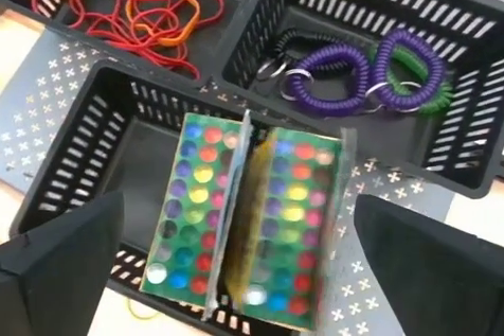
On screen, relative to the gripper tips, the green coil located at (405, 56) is higher.
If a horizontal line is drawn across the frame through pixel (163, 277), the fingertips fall above it.
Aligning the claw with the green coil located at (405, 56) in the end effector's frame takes 12.0 cm right and 3.2 cm up.
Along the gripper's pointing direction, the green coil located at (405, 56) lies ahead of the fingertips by 14.3 cm.
